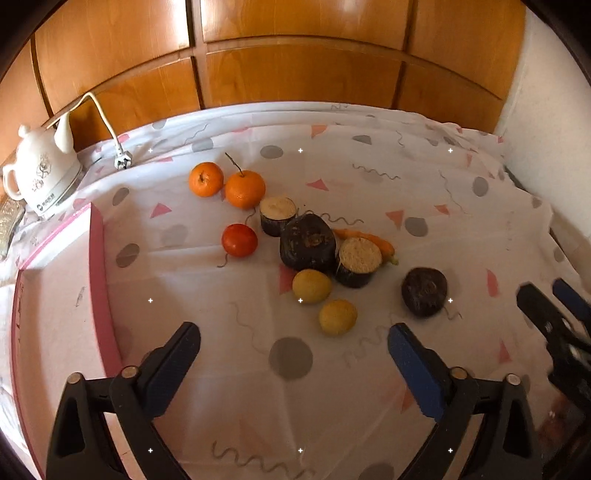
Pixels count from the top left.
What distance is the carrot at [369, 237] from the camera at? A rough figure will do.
188 millimetres
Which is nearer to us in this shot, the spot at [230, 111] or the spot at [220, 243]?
the spot at [220, 243]
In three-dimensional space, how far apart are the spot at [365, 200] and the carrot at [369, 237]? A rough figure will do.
70 millimetres
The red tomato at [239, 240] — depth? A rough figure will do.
178 millimetres
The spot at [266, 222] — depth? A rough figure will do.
195 millimetres
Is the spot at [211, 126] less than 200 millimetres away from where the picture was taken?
no
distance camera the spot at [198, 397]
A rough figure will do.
123 millimetres
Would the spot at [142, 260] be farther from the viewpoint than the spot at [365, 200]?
no
